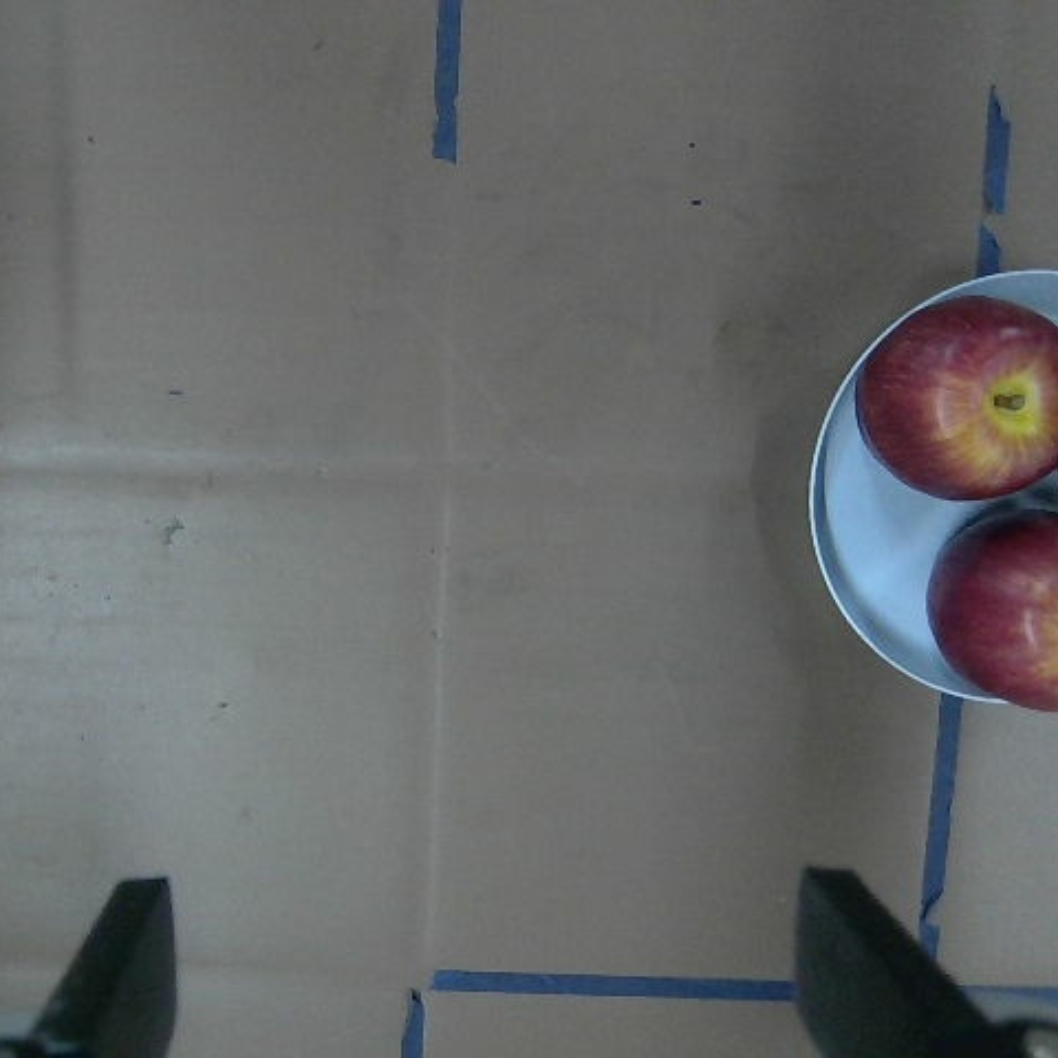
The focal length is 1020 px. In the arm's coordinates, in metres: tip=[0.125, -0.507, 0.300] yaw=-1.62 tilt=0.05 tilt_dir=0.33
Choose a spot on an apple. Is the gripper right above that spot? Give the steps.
Apple: at (975, 391)
Where the gripper would land: (446, 627)
Gap right in the picture ≈ 0.196 m
Gap up in the picture ≈ 0.096 m
Picture right, in the arm's axes = (cos(yaw), sin(yaw)) = (cos(-1.62), sin(-1.62)) = (-0.049, -0.999)
Picture up, in the arm's axes = (-sin(yaw), cos(yaw)) = (0.999, -0.049)
Move = gap right × picture right + gap up × picture up = 0.196 × (-0.049, -0.999) + 0.096 × (0.999, -0.049) = (0.086, -0.201) m
Goal = tip + move = (0.125, -0.507) + (0.086, -0.201) = (0.211, -0.708) m
Length of the move = √(0.086² + (-0.201)²) = 0.219 m
Lined up (within 0.02 m)? 0.219 ≥ 0.02, so no
